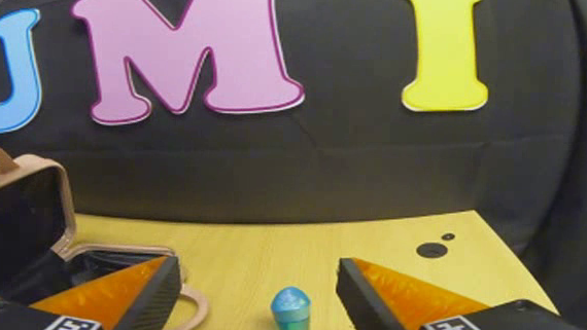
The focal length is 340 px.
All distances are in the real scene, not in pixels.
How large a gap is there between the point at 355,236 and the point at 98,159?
0.522 meters

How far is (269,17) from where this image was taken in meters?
0.449

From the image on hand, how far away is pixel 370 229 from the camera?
632 millimetres

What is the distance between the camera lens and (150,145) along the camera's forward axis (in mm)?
538

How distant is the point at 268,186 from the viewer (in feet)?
1.944

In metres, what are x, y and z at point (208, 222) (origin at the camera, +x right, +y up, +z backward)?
(-0.175, -0.139, -0.662)

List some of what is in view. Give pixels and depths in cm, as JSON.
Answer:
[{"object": "little smooth tubes", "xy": [291, 316], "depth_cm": 30.5}]

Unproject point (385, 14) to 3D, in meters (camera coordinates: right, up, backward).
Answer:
(0.151, 0.260, -0.450)

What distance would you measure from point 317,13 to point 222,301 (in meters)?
0.519

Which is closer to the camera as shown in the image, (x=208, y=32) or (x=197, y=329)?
(x=197, y=329)

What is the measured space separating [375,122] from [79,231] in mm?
678

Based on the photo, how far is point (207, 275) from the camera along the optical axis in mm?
521

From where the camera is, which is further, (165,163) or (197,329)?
(165,163)

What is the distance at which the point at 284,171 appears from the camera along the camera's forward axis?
0.573 metres

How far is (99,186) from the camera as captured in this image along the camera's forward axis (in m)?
0.585

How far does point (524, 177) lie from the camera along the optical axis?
1.920 feet

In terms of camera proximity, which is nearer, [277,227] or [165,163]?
[165,163]

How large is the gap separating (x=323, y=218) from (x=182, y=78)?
1.296 ft
